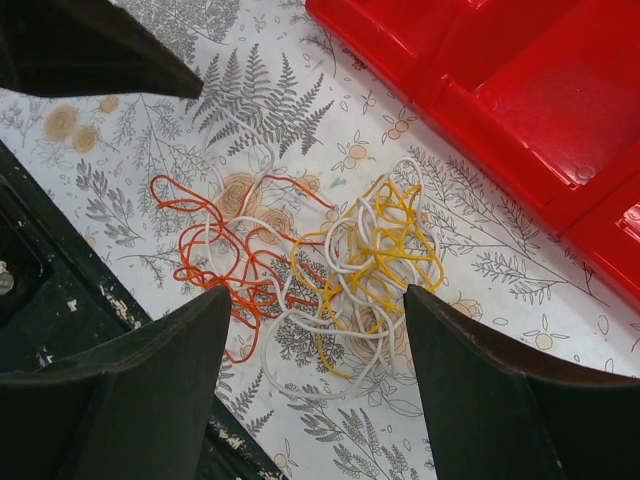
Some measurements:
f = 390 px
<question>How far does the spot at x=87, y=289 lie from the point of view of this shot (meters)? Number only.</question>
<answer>0.329</answer>
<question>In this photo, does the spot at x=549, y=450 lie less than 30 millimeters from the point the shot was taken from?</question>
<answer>No</answer>
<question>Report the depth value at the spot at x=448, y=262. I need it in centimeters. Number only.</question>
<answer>25.4</answer>
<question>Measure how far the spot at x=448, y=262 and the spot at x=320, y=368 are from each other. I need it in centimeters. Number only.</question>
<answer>10.8</answer>
